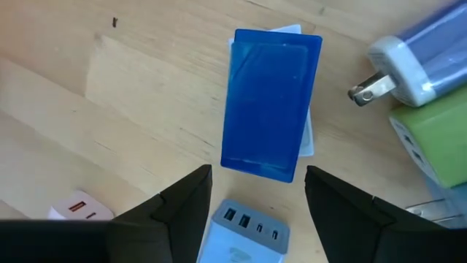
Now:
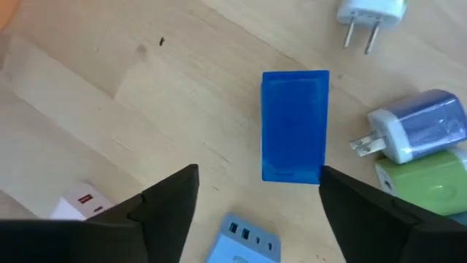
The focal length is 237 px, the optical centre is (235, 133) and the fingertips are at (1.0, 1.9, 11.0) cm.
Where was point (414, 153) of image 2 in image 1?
[436, 88]
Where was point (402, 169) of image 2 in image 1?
[422, 113]
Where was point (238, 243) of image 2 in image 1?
[234, 233]
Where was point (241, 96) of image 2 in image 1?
[212, 65]
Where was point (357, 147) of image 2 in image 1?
[355, 96]
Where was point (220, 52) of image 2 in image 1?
[178, 19]
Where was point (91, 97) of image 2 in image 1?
[64, 100]
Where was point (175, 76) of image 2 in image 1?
[136, 58]
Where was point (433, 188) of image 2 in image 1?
out of view
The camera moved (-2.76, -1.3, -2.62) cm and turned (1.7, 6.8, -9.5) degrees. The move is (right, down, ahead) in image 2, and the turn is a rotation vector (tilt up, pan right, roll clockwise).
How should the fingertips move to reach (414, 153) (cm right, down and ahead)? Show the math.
Same point in image 1: (436, 88)
Lens distortion: small
Corrected for the turn = (436, 88) rotated by (-1.7, -6.8, 9.5) degrees = (395, 127)
Disparity in y = 127 - 153 = -26 px
Pixels from centre = 127 - 133 = -6 px
Depth = (focal length × move down - pixels from centre × move ahead) / disparity = (237 × (-1.3) - (-6) × (-2.62)) / (-26) = (-308.1 - 15.72) / (-26) = -323.82 / (-26) = 12.5 cm
Right of the camera = (x - centre x) × depth / focal length = (414 - 235) × 12.5 / 237 = 9.4 cm
Down from the camera = (y - centre y) × depth / focal length = (153 - 133) × 12.5 / 237 = 1.1 cm
Offset = (right, down, depth) - fingertips = (9.4, 1.1, 12.5) - (1.0, 1.9, 11.0) = (8.4, -0.8, 1.5) cm
Would the fingertips close on that exact spot? no
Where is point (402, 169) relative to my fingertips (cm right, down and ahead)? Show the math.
Same point in image 1: (422, 113)
Lens distortion: small
Corrected for the turn = (422, 113) rotated by (-1.7, -6.8, 9.5) degrees = (380, 148)
Disparity in x = 380 - 402 = -22 px
Pixels from centre = 380 - 235 = 145 px
Depth = (focal length × move right - pixels from centre × move ahead) / disparity = (237 × (-2.76) - 145 × (-2.62)) / (-22) = (-654.12 - (-379.9)) / (-22) = -274.22 / (-22) = 12.5 cm
Right of the camera = (x - centre x) × depth / focal length = (402 - 235) × 12.5 / 237 = 8.8 cm
Down from the camera = (y - centre y) × depth / focal length = (169 - 133) × 12.5 / 237 = 1.9 cm
Offset = (right, down, depth) - fingertips = (8.8, 1.9, 12.5) - (1.0, 1.9, 11.0) = (7.8, 0.0, 1.5) cm
Would the fingertips close on that exact spot? no
